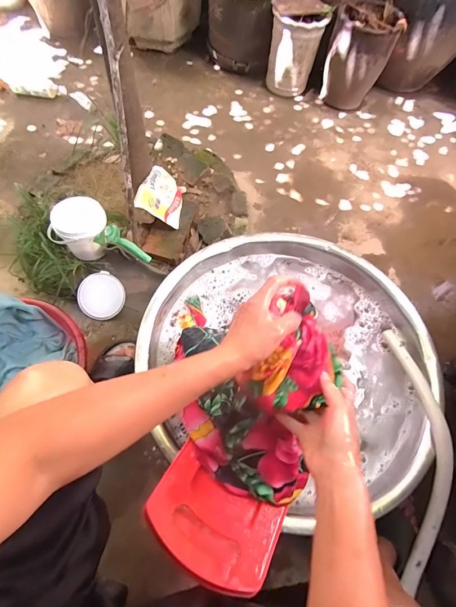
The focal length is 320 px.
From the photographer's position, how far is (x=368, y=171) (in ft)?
3.968

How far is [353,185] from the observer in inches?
46.32

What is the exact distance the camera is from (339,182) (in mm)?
1177

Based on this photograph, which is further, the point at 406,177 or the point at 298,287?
the point at 406,177

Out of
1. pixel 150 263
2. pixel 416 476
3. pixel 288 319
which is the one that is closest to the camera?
pixel 288 319

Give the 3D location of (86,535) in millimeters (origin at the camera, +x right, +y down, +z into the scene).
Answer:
(-170, 278, 380)

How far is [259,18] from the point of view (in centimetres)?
120.9

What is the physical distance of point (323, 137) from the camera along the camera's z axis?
4.195 feet

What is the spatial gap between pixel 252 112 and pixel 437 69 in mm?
745

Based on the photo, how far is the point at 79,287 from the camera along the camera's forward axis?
2.755 ft

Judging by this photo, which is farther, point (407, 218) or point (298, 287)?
point (407, 218)

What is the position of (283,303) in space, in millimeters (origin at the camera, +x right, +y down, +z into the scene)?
(71, 0, 408)

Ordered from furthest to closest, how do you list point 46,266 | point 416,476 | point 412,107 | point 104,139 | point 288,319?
point 412,107, point 104,139, point 46,266, point 416,476, point 288,319

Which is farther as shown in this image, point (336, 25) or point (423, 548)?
point (336, 25)

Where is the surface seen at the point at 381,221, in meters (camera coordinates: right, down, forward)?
(0.541, -0.291, 1.118)

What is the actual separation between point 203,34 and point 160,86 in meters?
0.352

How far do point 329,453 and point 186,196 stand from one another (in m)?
0.904

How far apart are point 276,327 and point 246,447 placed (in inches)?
9.03

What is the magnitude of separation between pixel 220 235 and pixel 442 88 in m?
1.326

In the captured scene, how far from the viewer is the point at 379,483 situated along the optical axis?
0.604 metres

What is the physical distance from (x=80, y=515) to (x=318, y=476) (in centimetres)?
28.1

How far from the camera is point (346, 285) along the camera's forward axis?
2.719 feet

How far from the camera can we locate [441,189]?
119.7 centimetres
